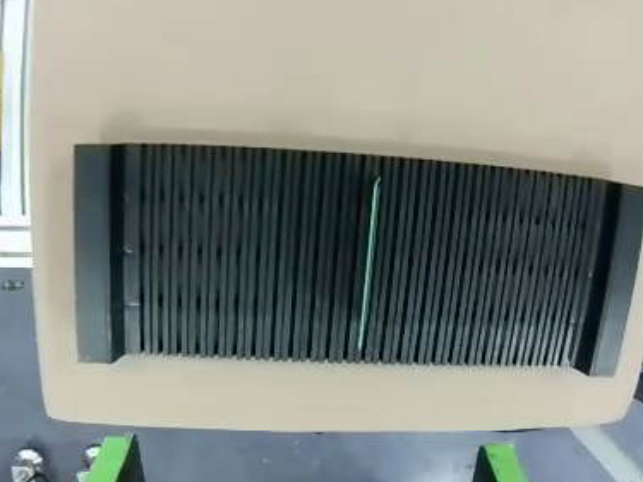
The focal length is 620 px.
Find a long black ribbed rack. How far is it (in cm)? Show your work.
Location: (216, 249)
Endpoints: (356, 360), (361, 154)
Apparent size = sqrt((361 - 356)^2 + (360 - 154)^2) = 206 px
Actual size: about 17.6 cm
Depth = focal length * actual size / apparent size = 620 * 17.6 / 206 = 53.0 cm
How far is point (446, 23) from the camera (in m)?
0.480
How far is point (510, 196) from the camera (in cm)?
50.1
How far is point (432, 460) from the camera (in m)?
1.656
